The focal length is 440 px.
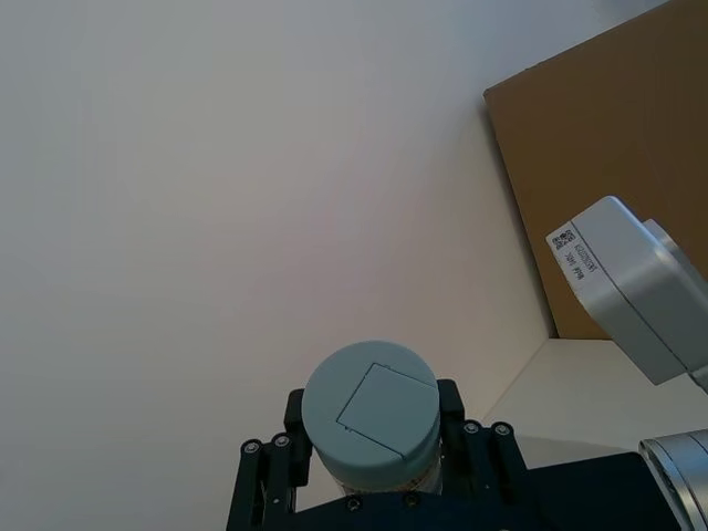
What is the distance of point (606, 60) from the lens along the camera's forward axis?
0.669m

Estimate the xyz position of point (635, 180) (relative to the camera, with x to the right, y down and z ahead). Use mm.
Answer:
(451, -126, 696)

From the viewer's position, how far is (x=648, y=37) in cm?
62.6

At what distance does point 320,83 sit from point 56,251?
0.366 m

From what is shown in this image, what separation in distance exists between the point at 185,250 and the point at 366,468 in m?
0.368

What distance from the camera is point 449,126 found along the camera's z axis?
759 mm

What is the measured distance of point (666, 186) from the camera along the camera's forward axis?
67.0cm

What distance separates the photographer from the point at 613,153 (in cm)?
70.3

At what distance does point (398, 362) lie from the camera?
16.1cm

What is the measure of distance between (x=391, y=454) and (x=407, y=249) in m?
0.537

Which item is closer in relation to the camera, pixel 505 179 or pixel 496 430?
pixel 496 430

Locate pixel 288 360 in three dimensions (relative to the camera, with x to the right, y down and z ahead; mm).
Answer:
(-81, 121, 522)

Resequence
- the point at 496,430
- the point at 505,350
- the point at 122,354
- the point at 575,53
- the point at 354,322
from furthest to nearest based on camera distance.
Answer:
the point at 505,350, the point at 575,53, the point at 354,322, the point at 122,354, the point at 496,430

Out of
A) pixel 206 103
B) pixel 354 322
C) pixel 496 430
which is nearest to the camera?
pixel 496 430

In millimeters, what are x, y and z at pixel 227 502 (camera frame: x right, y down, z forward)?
(-135, 256, 455)

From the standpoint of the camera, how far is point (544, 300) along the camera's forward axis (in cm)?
93.3

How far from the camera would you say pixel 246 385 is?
48.4 centimetres

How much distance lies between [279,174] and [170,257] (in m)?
0.164

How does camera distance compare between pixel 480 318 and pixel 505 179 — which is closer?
pixel 480 318

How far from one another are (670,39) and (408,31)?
373mm

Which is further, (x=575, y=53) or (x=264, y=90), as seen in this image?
(x=575, y=53)

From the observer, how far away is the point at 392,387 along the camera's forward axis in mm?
156

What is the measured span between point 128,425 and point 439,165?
1.886ft
